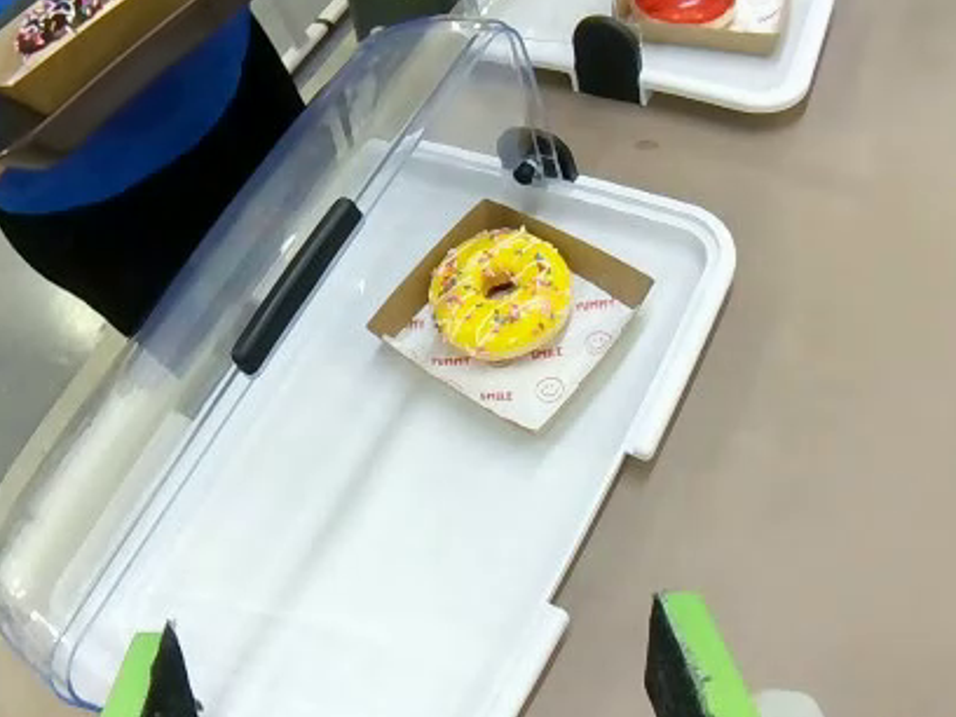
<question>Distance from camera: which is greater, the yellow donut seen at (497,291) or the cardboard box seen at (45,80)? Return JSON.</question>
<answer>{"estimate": "yellow donut"}</answer>
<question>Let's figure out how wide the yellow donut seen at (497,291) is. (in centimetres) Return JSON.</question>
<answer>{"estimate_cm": 9.0}</answer>
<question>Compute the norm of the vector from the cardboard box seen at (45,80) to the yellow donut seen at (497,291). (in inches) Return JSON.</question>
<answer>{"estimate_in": 12.3}</answer>
